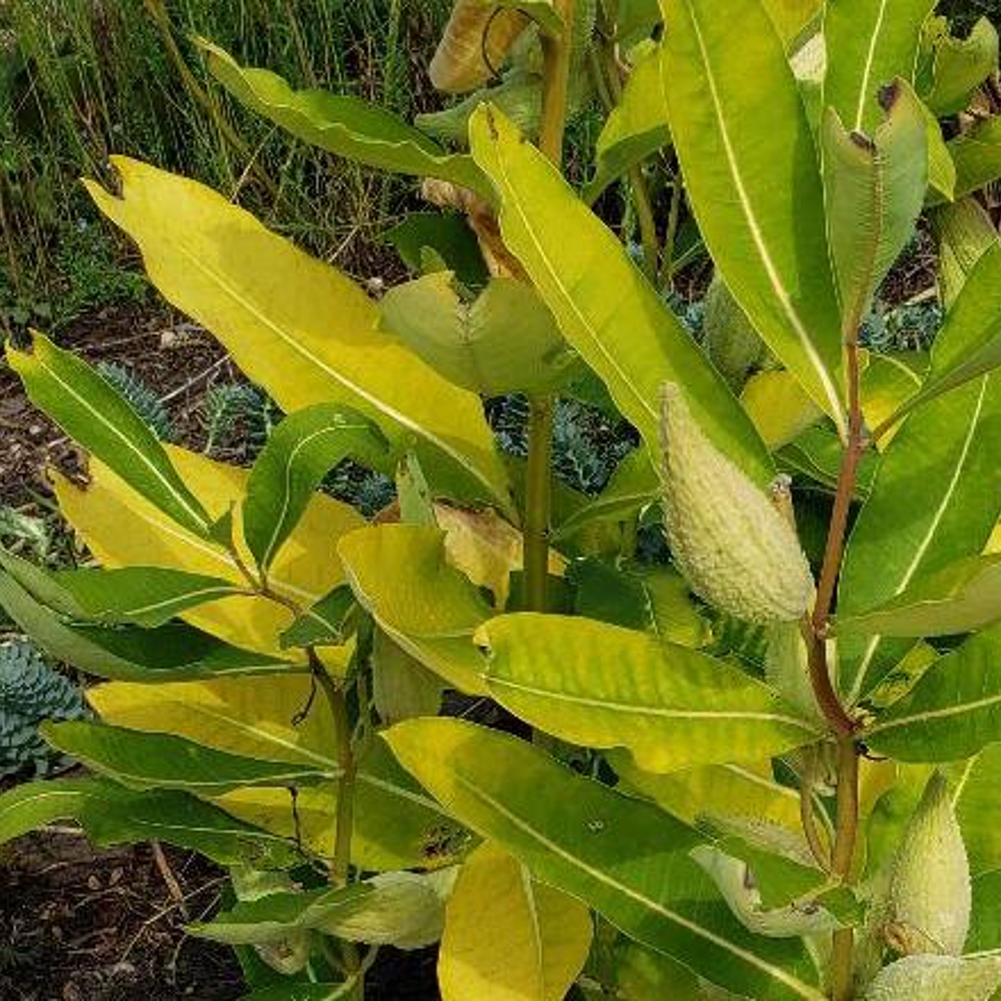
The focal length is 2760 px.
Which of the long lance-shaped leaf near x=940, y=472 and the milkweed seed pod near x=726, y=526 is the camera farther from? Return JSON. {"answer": "long lance-shaped leaf"}
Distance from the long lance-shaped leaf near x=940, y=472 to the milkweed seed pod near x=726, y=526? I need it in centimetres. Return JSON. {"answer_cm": 15.9}
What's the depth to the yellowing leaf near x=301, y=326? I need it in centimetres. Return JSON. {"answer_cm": 112.0}
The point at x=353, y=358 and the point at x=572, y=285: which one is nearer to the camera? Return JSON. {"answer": "point at x=572, y=285"}
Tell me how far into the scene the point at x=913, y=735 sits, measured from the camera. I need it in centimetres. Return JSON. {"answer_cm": 96.0}
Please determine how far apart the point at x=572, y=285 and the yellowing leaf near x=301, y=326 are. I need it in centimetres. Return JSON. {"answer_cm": 22.6}
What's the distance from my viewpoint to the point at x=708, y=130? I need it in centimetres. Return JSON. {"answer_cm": 91.2}
